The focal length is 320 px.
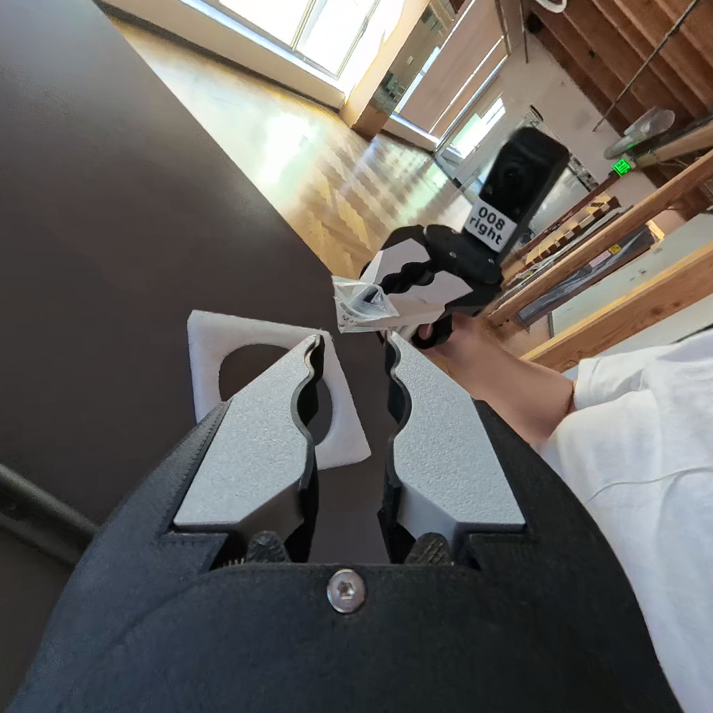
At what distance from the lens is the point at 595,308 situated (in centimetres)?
491.7

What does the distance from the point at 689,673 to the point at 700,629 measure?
0.02m

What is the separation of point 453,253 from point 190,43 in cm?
456.3

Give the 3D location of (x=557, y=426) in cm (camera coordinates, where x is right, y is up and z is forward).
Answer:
(18.0, -6.3, 28.8)

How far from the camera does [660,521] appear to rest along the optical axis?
0.19 meters

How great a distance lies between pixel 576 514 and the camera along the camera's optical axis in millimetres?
64

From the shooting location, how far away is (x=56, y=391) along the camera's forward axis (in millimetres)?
157

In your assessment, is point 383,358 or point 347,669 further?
point 383,358

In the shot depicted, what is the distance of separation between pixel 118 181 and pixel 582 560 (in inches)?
13.77

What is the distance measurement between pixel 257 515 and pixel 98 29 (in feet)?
1.83

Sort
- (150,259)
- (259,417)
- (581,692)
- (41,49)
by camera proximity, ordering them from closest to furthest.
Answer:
(581,692) < (259,417) < (150,259) < (41,49)

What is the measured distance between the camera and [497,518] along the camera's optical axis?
63mm

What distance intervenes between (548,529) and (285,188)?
10.420 feet

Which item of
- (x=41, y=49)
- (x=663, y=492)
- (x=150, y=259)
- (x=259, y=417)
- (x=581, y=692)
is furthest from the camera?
(x=41, y=49)

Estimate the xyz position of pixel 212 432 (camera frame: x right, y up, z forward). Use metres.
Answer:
(-0.038, -0.020, 0.084)

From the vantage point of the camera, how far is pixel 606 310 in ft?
6.08

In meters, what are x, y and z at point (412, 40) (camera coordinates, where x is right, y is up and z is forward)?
(0.793, 4.541, 4.787)

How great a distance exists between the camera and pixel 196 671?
0.04m

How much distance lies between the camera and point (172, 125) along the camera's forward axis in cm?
34.9

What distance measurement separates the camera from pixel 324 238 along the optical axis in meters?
2.73

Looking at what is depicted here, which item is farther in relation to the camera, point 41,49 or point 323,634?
point 41,49

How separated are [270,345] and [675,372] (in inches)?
12.42

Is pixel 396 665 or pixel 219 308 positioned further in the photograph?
pixel 219 308
